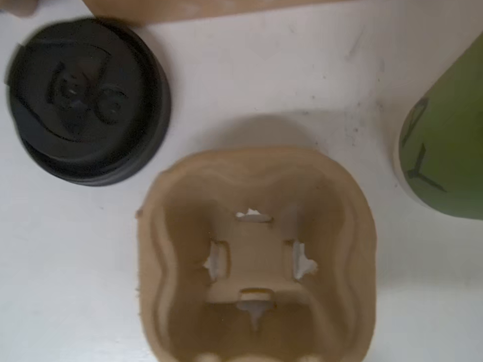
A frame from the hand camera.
Suppose a laser rangefinder on the camera measures both. Which reflection returns later, the takeout coffee at pixel (462, 163) or the pulp cup carrier at pixel (256, 280)? Format: JSON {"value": "the pulp cup carrier"}
Viewing this photo the right way up, on which side of the takeout coffee at pixel (462, 163) does the loose black lid at pixel (87, 102) appear: left or right? Format: JSON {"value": "left"}
After exchanging the positions of the pulp cup carrier at pixel (256, 280) and the takeout coffee at pixel (462, 163), would the camera see the takeout coffee at pixel (462, 163) as the nearer of the two? Format: JSON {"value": "no"}
Using clock directions with 12 straight ahead, is the takeout coffee at pixel (462, 163) nearer 9 o'clock or 3 o'clock for someone in front of the camera facing it? Format: JSON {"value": "9 o'clock"}
Would it be wrong to deny that the loose black lid at pixel (87, 102) is to the left of the pulp cup carrier at pixel (256, 280), from the camera's perspective? Format: JSON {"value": "yes"}
